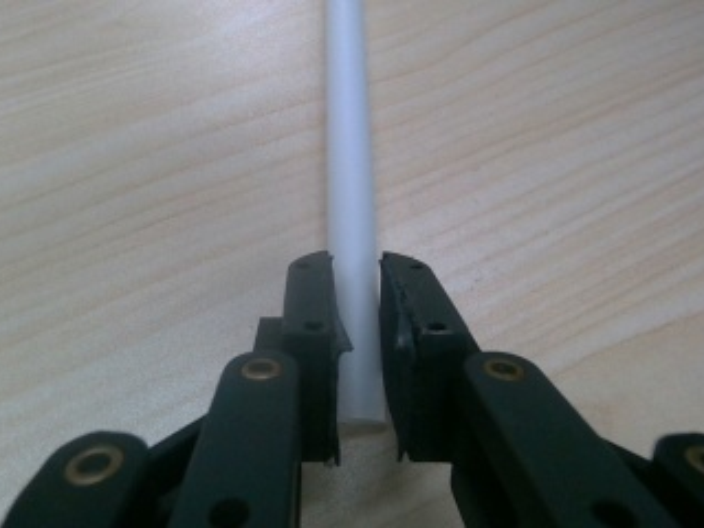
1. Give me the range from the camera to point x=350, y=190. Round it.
11 cm
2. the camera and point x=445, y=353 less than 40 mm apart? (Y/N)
N
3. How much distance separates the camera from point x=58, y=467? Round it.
5 cm
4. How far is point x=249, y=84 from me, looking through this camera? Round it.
14 cm
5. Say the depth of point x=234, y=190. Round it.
13 cm
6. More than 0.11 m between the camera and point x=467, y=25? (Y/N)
Y
